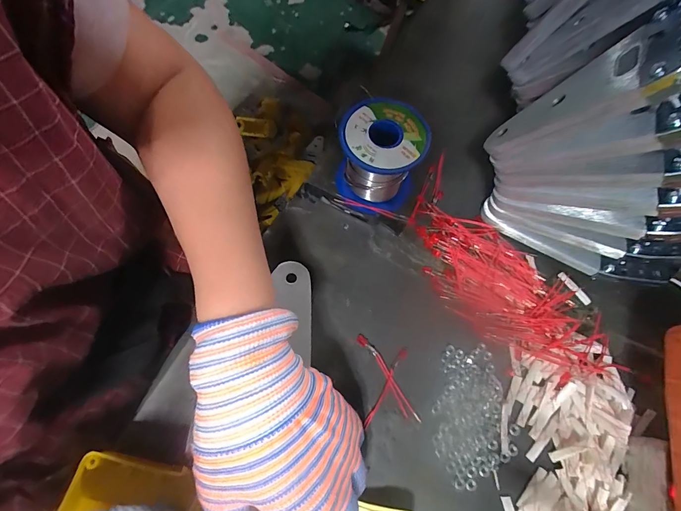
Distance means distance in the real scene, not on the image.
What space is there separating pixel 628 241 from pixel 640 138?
0.091 meters

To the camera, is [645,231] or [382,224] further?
[382,224]

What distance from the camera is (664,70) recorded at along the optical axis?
155mm

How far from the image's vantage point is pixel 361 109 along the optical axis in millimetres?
263

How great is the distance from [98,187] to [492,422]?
300 millimetres

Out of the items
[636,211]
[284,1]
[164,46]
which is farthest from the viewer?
[284,1]

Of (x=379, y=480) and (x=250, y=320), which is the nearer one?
(x=250, y=320)

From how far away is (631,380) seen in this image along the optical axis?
10.09 inches

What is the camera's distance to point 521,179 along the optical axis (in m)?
0.243

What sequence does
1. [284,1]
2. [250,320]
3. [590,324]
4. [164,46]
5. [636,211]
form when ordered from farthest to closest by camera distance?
[284,1] > [590,324] > [164,46] > [636,211] > [250,320]

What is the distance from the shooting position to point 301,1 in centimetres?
178.5

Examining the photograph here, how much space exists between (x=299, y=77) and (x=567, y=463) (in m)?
1.508

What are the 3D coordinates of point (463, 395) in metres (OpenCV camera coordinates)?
(0.087, 0.099, 0.246)

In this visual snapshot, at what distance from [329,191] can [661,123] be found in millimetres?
216

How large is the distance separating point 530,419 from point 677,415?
8.0 cm

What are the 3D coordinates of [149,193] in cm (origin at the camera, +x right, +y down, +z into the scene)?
(-18.2, -5.9, 33.1)

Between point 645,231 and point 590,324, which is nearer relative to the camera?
point 645,231

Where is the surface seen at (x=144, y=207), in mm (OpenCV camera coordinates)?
(-186, -46, 329)

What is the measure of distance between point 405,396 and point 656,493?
6.04 inches

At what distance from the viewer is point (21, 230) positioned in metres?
0.176

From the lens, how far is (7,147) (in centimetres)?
16.0

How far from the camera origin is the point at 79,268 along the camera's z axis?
206mm

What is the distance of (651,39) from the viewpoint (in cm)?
18.3
